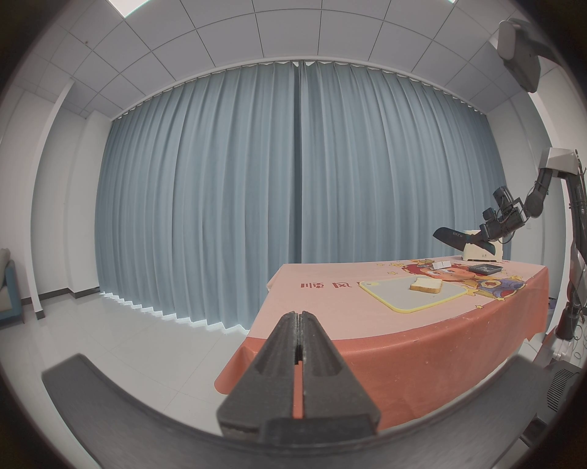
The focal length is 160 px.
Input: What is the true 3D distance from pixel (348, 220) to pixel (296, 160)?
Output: Estimated: 0.65m.
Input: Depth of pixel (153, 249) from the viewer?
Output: Estimated at 1.26m.
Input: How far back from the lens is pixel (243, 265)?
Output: Roughly 1.25m.
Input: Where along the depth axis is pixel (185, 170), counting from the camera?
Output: 1.23m.
